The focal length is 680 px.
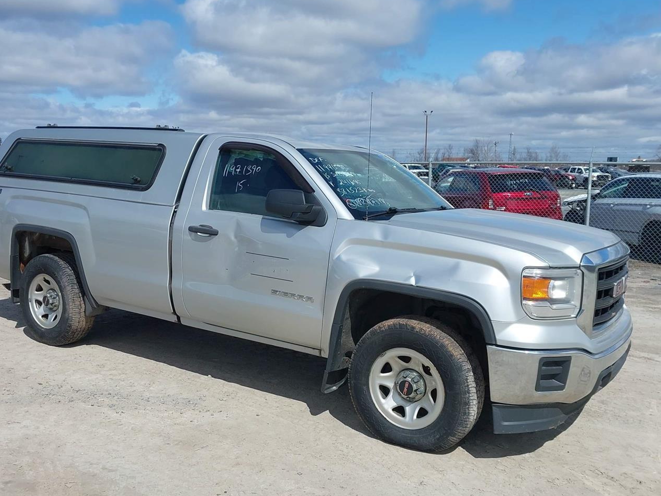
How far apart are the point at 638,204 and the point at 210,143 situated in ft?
31.5

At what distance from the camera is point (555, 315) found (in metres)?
4.02

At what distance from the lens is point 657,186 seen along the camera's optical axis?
1239cm

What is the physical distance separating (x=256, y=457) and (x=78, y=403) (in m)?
1.65

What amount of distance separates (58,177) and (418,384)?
401 centimetres

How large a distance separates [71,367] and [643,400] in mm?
4755

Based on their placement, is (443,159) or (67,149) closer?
(67,149)

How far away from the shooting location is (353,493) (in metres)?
3.82

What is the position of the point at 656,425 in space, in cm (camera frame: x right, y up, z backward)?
(235, -128, -488)

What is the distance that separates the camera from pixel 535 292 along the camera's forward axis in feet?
13.1

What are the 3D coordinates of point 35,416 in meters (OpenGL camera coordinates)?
(-2.08, -1.19, -4.76)

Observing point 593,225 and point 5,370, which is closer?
point 5,370

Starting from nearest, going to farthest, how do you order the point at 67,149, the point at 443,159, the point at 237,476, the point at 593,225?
the point at 237,476
the point at 67,149
the point at 593,225
the point at 443,159

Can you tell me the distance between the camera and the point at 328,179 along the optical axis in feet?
16.2

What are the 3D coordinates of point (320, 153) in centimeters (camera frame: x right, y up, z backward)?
(-8, 74, -531)

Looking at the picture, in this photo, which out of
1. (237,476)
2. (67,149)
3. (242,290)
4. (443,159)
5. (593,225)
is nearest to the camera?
(237,476)

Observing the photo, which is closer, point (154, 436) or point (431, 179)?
point (154, 436)

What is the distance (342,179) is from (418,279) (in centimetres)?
119

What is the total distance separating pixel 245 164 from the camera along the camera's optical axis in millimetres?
5291

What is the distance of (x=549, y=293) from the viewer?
400cm

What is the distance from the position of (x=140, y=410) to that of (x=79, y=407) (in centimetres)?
45

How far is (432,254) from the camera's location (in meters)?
4.25

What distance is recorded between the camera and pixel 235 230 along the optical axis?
16.6 feet
